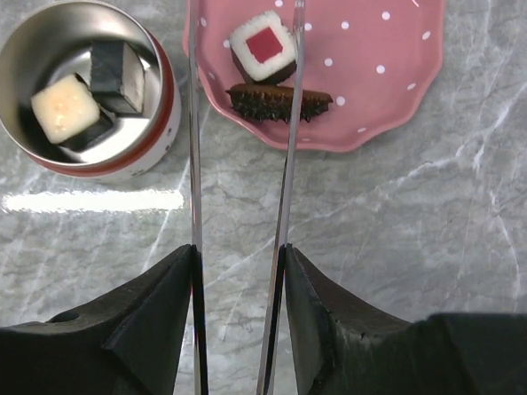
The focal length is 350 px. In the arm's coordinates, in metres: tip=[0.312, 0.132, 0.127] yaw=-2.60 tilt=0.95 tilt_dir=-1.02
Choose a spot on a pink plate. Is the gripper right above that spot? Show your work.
Pink plate: at (373, 53)
Spot straight below the gripper: (246, 246)
Error right in the image ≈ 0.099 m
Error up in the image ≈ 0.151 m
Image right, in the arm's axes = (cos(yaw), sin(yaw)) = (cos(-2.60), sin(-2.60)) = (-0.857, -0.516)
Image up, in the arm's axes = (-sin(yaw), cos(yaw)) = (0.516, -0.857)
Move = error right * image right + error up * image up = 0.099 * (-0.857, -0.516) + 0.151 * (0.516, -0.857) = (-0.007, -0.180) m
Goal = tip + move = (0.312, 0.132) + (-0.007, -0.180) = (0.305, -0.048) m
Distance to move = sqrt((-0.007)^2 + (-0.180)^2) = 0.180 m
Lined up (within 0.02 m)? 0.180 >= 0.02, so no
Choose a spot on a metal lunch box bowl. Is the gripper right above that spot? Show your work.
Metal lunch box bowl: at (46, 49)
Spot straight below the gripper: (246, 246)
Error right in the image ≈ -0.142 m
Error up in the image ≈ 0.139 m
Image right, in the arm's axes = (cos(yaw), sin(yaw)) = (cos(-2.60), sin(-2.60)) = (-0.857, -0.516)
Image up, in the arm's axes = (-sin(yaw), cos(yaw)) = (0.516, -0.857)
Move = error right * image right + error up * image up = -0.142 * (-0.857, -0.516) + 0.139 * (0.516, -0.857) = (0.193, -0.046) m
Goal = tip + move = (0.312, 0.132) + (0.193, -0.046) = (0.505, 0.086) m
Distance to move = sqrt(0.193^2 + (-0.046)^2) = 0.198 m
Lined up (within 0.02 m)? 0.198 >= 0.02, so no
